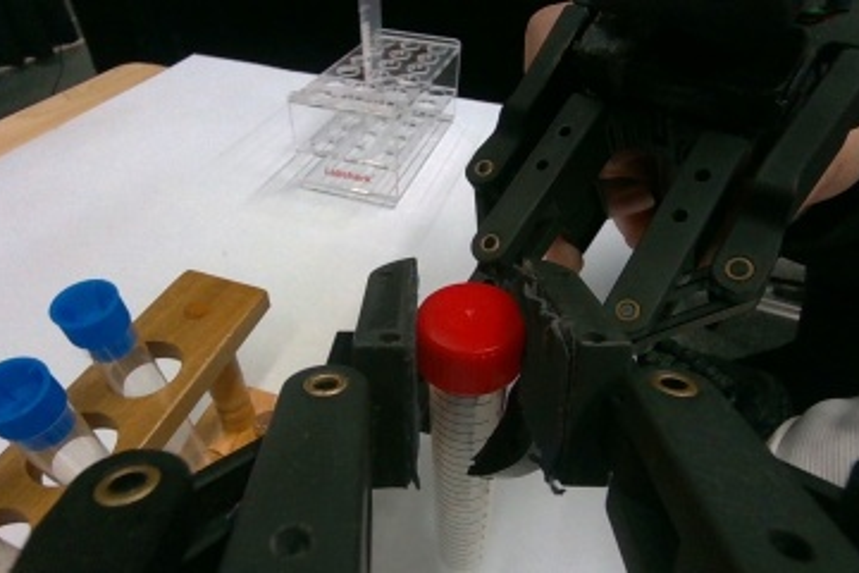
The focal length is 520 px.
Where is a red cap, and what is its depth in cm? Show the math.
Location: (471, 328)
Edges: (471, 282), (471, 395)
Size in the image = 395 - 282 = 113 px
Physical size ≈ 1.9 cm
Distance from the camera = focal length · physical size / size in the image = 520 · 1.9 / 113 = 8.7 cm
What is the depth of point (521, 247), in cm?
13.2
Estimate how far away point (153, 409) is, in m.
0.152
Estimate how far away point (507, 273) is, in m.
0.131
